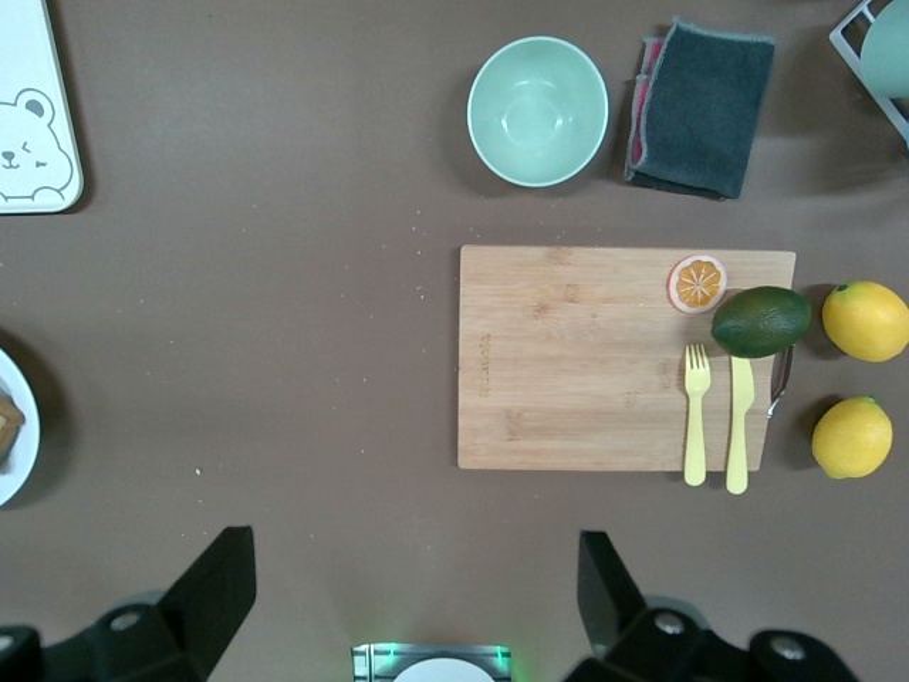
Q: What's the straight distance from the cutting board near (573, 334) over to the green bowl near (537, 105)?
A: roughly 21.9 cm
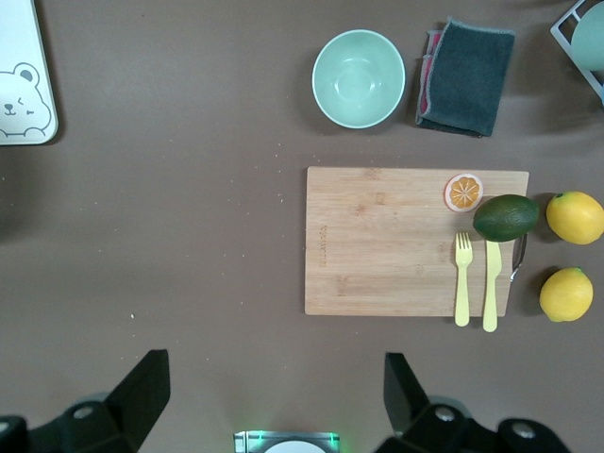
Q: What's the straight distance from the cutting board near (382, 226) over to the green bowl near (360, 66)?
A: roughly 23.1 cm
